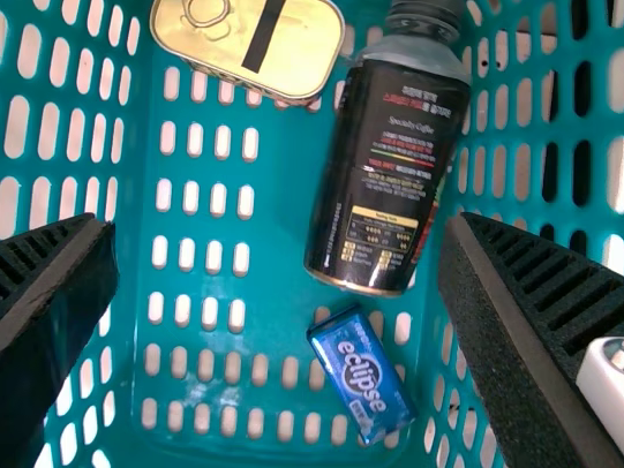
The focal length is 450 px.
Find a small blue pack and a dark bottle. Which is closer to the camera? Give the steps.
Small blue pack: pixel (363, 375), depth ≈ 27.3 cm
Dark bottle: pixel (390, 148), depth ≈ 22.4 cm
Compare the depths: 22.4 < 27.3
Closer: dark bottle
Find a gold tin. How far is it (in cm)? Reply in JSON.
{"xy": [200, 27], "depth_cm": 24.1}
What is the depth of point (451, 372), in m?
0.253
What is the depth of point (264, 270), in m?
0.295
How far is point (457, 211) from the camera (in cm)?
26.2
